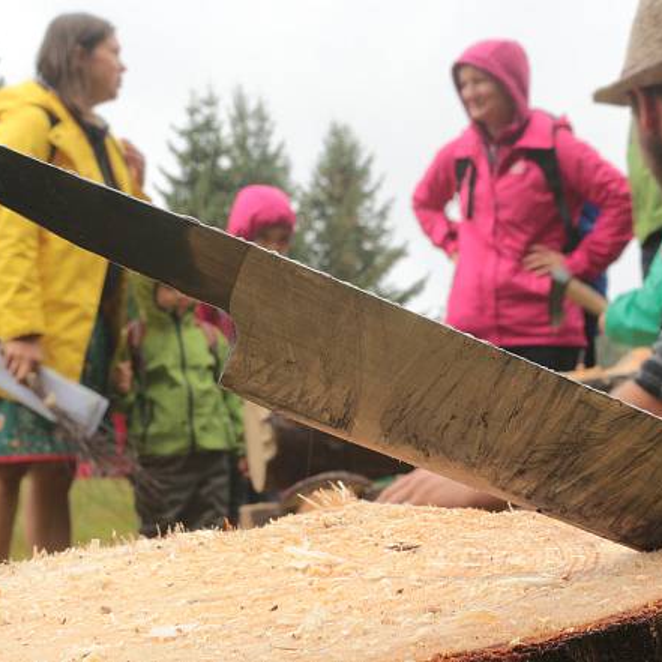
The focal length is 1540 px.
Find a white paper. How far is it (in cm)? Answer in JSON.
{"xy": [53, 389], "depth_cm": 361.1}
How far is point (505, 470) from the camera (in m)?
2.00
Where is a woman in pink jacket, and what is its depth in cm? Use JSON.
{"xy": [509, 230], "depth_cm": 463.5}
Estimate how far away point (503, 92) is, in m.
4.77
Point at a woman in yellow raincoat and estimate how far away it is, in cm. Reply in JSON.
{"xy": [42, 288], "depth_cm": 370.8}
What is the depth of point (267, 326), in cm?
194.6
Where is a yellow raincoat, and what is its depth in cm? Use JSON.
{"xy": [32, 251], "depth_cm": 363.4}
